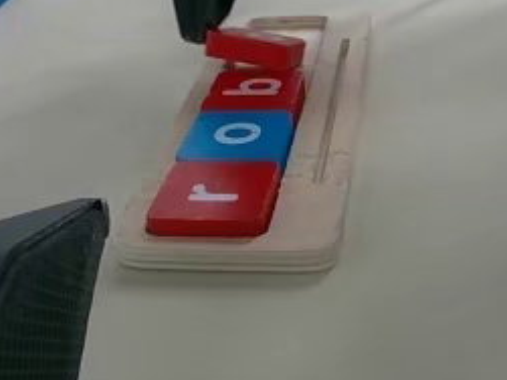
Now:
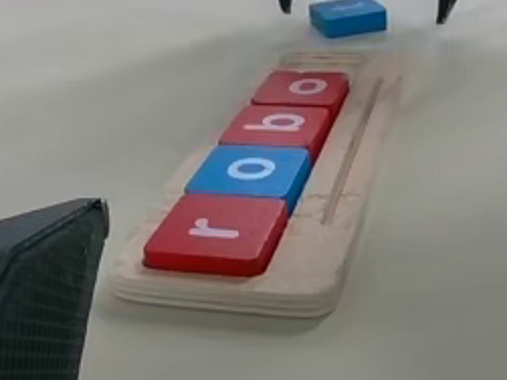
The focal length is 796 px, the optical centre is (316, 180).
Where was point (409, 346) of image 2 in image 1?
[411, 291]
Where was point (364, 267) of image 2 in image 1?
[358, 221]
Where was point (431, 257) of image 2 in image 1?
[419, 208]
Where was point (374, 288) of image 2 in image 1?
[370, 239]
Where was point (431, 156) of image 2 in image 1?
[404, 113]
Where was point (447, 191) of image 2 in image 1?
[424, 145]
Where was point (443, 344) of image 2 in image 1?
[442, 287]
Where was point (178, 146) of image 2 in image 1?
[156, 116]
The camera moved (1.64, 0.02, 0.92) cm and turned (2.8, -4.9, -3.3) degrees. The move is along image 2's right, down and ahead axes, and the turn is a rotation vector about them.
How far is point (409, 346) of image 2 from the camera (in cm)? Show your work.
Match in image 1: (411, 291)
Lens distortion: small
Without the rotation = (411, 291) rotated by (-2.8, 4.9, 3.3) degrees = (474, 340)
Shift in x = 474 - 409 = 65 px
Pixels from centre = 474 - 316 = 158 px
Depth = (focal length × move right - pixels from centre × move ahead) / shift = (796 × 1.64 - 158 × 0.92) / 65 = (1305.44 - 145.36) / 65 = 1160.08 / 65 = 17.8 cm
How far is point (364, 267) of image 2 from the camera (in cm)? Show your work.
Match in image 1: (358, 221)
Lens distortion: small
Without the rotation = (358, 221) rotated by (-2.8, 4.9, 3.3) degrees = (423, 265)
Shift in x = 423 - 364 = 59 px
Pixels from centre = 423 - 316 = 107 px
Depth = (focal length × move right - pixels from centre × move ahead) / shift = (796 × 1.64 - 107 × 0.92) / 59 = (1305.44 - 98.44) / 59 = 1207 / 59 = 20.5 cm
